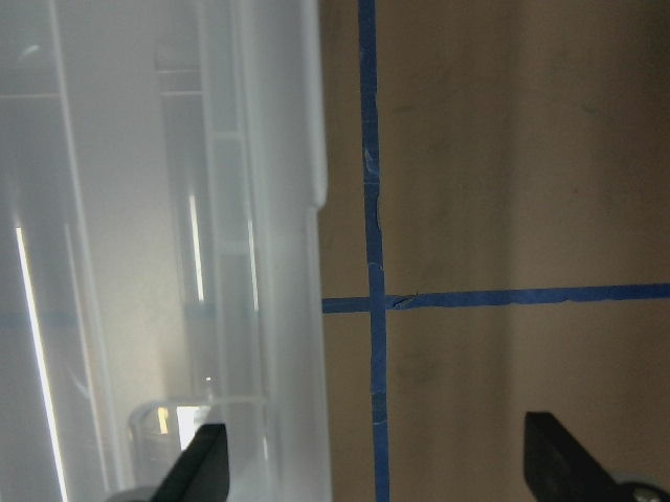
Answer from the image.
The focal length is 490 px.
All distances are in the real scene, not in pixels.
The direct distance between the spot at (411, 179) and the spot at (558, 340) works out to 5.7 inches.
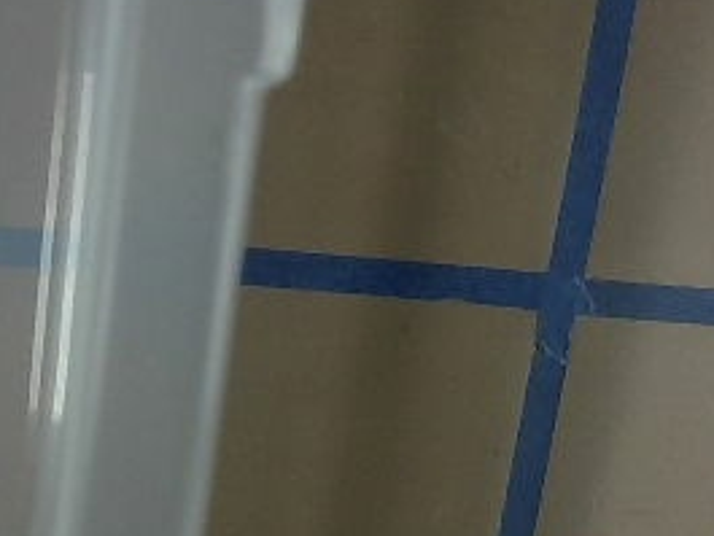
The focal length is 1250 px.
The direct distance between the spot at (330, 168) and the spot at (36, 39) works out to 3.0 inches.
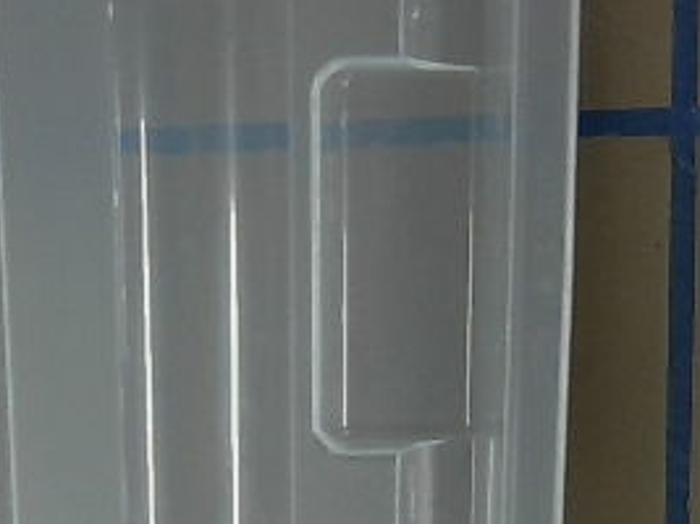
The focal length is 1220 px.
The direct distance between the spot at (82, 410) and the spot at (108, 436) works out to 0.5 inches.
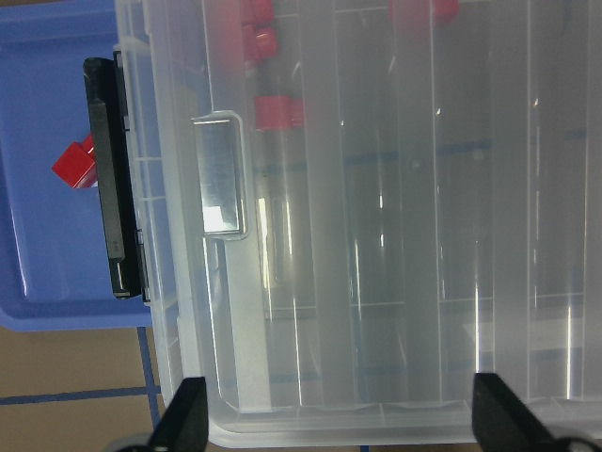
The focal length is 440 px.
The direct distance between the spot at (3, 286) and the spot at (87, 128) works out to 7.7 inches.
